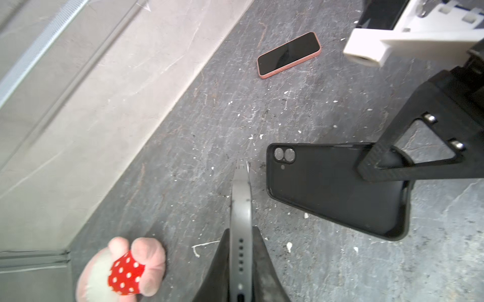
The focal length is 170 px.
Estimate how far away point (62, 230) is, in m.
0.54
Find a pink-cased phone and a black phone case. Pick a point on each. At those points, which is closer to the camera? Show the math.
Pink-cased phone: at (313, 54), depth: about 38.3 cm
Black phone case: at (318, 184), depth: about 19.3 cm
Comparison: 19.3 < 38.3
Closer to the camera: black phone case
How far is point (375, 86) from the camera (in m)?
0.30
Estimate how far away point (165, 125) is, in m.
0.56
